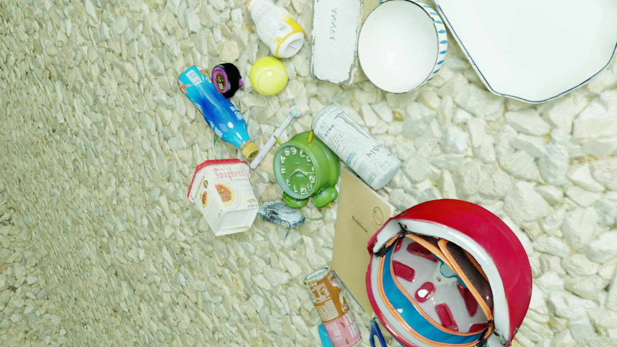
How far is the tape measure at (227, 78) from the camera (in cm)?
84.1
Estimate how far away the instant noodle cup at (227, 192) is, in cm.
87.1
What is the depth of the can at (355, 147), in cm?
68.4
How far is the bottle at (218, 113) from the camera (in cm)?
86.4
